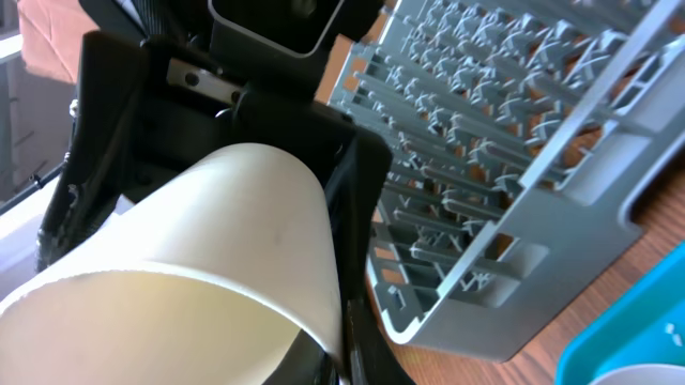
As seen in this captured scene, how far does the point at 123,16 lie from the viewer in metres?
0.187

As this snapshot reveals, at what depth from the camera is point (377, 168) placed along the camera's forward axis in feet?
0.476

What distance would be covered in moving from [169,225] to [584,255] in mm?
261

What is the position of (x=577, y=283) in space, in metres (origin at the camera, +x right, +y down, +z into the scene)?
(0.171, 0.067, 0.247)

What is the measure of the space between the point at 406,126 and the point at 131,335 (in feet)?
1.267

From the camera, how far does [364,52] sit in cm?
59.7

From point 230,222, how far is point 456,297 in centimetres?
21.3

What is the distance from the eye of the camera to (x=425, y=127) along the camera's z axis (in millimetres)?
457

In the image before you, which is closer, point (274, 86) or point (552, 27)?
point (274, 86)

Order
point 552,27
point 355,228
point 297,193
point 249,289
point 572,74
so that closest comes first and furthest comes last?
1. point 249,289
2. point 297,193
3. point 355,228
4. point 572,74
5. point 552,27

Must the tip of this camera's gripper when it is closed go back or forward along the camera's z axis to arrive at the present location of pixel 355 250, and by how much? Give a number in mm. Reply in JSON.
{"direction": "forward", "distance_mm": 25}

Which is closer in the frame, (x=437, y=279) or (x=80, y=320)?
(x=80, y=320)

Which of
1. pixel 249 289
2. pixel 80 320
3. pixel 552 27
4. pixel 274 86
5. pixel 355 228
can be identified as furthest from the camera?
pixel 552 27

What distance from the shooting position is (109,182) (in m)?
0.126

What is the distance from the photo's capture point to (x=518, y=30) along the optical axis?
0.364 meters

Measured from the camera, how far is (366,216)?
13.0 cm

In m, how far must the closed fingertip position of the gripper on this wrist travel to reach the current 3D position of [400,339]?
0.199

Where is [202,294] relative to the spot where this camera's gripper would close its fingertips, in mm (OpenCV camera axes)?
(-41, -4, 9)

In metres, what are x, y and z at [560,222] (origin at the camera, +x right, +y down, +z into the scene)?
(0.137, 0.020, 0.215)

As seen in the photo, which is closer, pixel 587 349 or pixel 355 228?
pixel 355 228

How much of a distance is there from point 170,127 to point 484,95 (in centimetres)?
32.4

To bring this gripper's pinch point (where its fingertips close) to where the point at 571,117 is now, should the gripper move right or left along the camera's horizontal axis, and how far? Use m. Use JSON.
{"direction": "right", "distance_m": 0.124}

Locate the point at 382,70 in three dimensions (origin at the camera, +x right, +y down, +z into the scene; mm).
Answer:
(74, -208, 598)

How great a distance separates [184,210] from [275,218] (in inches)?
0.77

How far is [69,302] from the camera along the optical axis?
0.075 m

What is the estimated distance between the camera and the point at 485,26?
387 millimetres

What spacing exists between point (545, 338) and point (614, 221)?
11.1cm
